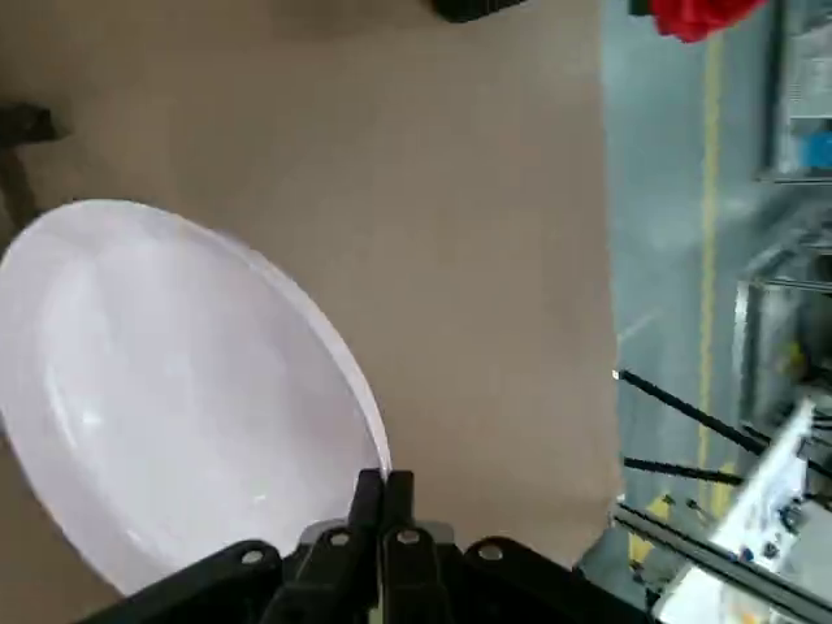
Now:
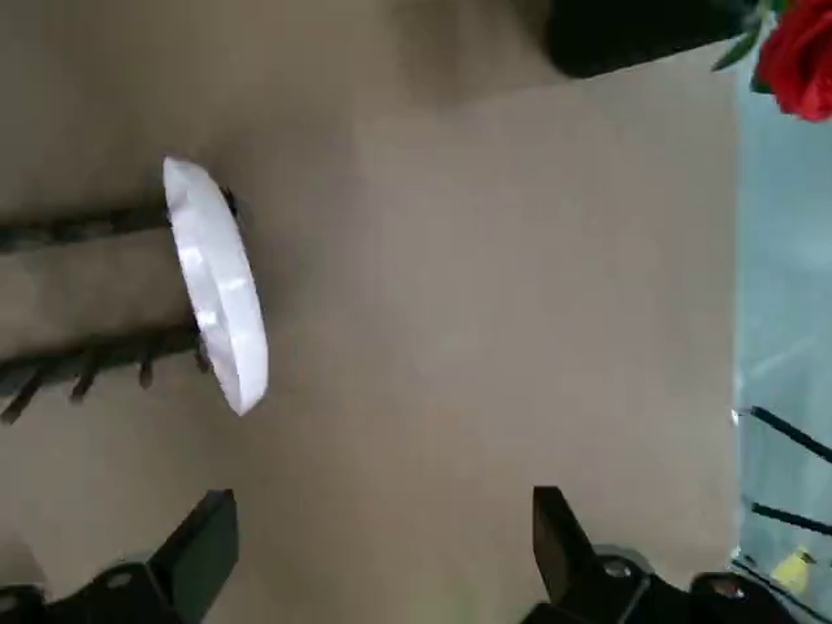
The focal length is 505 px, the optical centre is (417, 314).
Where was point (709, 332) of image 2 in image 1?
[589, 288]
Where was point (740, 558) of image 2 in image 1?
[625, 501]
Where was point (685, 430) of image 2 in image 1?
[574, 385]
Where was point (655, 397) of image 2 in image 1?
[546, 354]
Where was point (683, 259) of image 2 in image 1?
[563, 216]
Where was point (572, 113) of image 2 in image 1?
[452, 59]
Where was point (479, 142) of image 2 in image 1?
[356, 82]
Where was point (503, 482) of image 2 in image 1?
[405, 454]
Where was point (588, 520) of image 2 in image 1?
[491, 483]
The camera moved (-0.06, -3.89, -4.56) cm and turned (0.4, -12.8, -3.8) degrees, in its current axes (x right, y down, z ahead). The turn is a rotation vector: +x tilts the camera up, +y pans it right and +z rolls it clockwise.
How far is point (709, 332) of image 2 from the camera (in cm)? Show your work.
Same point in image 1: (589, 288)
Lens distortion: small
With the camera's turn undone = (589, 288) rotated by (-0.4, 12.8, 3.8) degrees = (729, 306)
Shift in y = 306 - 332 = -26 px
Pixels from centre = 306 - 314 = -8 px
Depth = (focal length * move down - pixels from centre * move ahead) / shift = (505 * (-3.89) - (-8) * (-4.56)) / (-26) = (-1964.45 - 36.48) / (-26) = -2000.93 / (-26) = 77.0 cm
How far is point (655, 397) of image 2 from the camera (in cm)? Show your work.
Same point in image 1: (546, 354)
Lens distortion: small
With the camera's turn undone = (546, 354) rotated by (-0.4, 12.8, 3.8) degrees = (672, 374)
Shift in y = 374 - 397 = -23 px
Pixels from centre = 374 - 314 = 60 px
Depth = (focal length * move down - pixels from centre * move ahead) / shift = (505 * (-3.89) - 60 * (-4.56)) / (-23) = (-1964.45 - (-273.6)) / (-23) = -1690.85 / (-23) = 73.5 cm
